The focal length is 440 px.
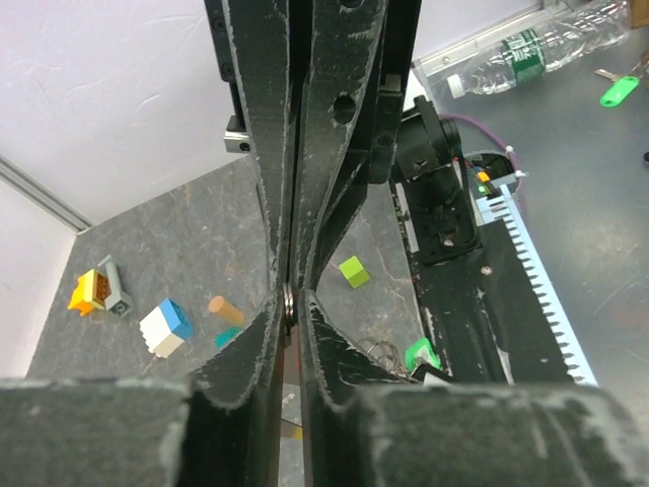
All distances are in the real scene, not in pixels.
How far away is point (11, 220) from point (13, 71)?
296 millimetres

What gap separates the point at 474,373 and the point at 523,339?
5.8 centimetres

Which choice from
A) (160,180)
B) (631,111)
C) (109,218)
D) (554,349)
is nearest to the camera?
(554,349)

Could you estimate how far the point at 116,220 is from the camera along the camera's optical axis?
90.5 centimetres

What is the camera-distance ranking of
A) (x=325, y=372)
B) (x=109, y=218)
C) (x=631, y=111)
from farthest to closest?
1. (x=109, y=218)
2. (x=631, y=111)
3. (x=325, y=372)

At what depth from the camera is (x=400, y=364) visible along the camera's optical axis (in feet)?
1.552

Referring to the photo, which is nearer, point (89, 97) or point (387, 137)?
point (387, 137)

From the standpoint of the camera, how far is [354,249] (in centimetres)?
58.8

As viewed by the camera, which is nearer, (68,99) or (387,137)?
(387,137)

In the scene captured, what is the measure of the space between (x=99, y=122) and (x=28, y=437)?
0.892 m

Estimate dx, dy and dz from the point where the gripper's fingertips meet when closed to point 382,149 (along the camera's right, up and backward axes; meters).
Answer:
(0.036, 0.058, -0.037)

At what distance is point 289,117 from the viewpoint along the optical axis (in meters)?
0.145

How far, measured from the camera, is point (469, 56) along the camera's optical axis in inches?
27.70

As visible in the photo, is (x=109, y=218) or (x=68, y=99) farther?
(x=109, y=218)

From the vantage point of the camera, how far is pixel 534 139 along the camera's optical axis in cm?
56.0

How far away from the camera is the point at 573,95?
22.50 inches

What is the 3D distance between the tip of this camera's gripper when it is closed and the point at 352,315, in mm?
393

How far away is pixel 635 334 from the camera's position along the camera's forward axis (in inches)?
15.69

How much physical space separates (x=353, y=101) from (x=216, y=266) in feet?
1.903

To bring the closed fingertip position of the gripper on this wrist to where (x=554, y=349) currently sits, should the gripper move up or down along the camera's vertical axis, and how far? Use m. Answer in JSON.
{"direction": "down", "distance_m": 0.079}

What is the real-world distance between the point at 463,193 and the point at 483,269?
0.332 ft

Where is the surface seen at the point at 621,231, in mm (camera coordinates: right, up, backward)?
(294, 12, -453)

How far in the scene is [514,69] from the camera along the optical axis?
1.920 feet

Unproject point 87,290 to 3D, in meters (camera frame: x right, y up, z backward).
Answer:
(-0.419, -0.083, -0.745)

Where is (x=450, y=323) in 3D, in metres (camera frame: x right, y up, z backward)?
(0.133, -0.085, -0.475)

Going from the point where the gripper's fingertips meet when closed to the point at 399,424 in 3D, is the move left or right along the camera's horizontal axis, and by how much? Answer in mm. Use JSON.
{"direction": "right", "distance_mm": 17}

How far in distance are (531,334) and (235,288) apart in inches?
15.40
